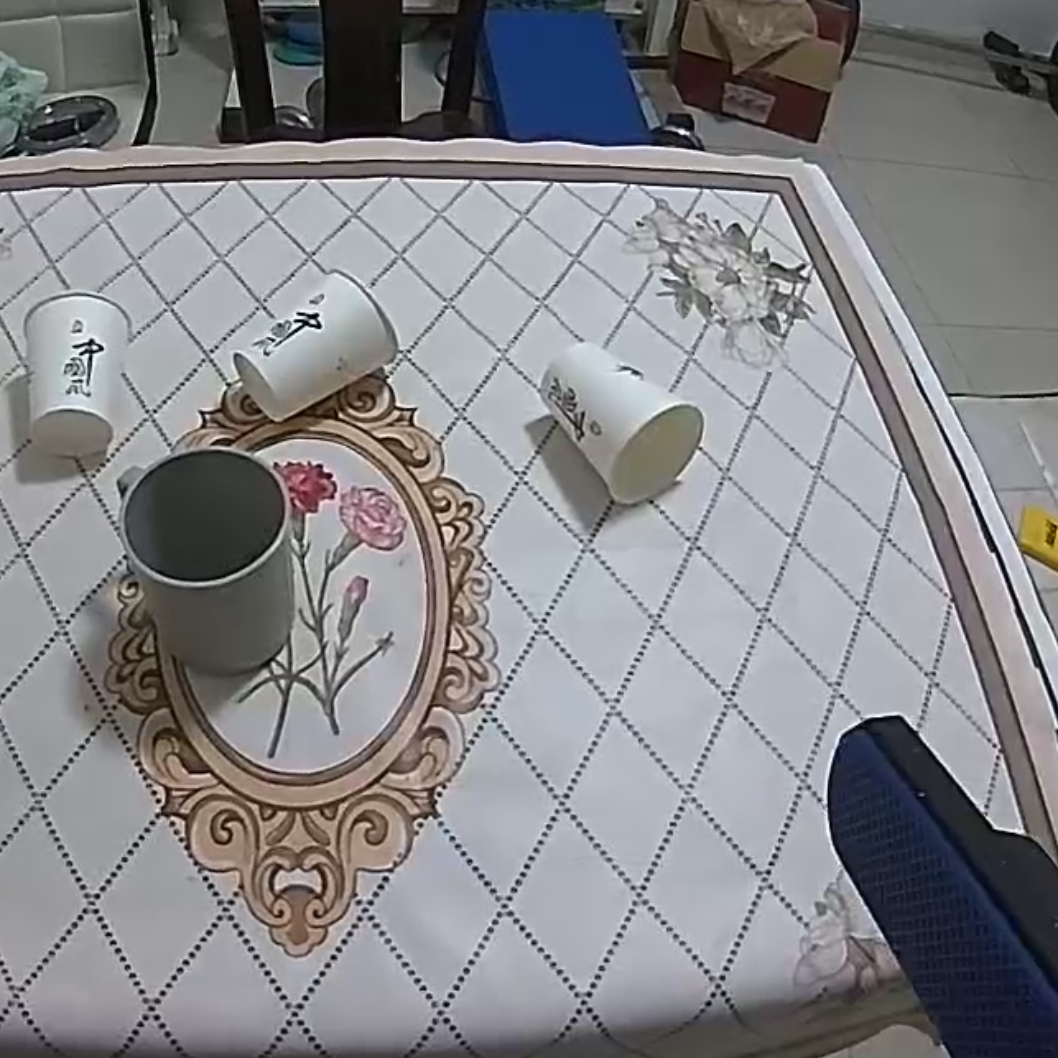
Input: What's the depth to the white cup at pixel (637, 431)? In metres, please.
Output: Depth: 0.575 m.
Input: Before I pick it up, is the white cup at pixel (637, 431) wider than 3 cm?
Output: yep
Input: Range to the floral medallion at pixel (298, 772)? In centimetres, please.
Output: The floral medallion at pixel (298, 772) sits about 50.0 cm away.
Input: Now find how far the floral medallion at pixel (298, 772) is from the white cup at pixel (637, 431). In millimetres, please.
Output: ~268 mm
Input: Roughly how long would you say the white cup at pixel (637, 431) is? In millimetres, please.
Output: That's around 103 mm.
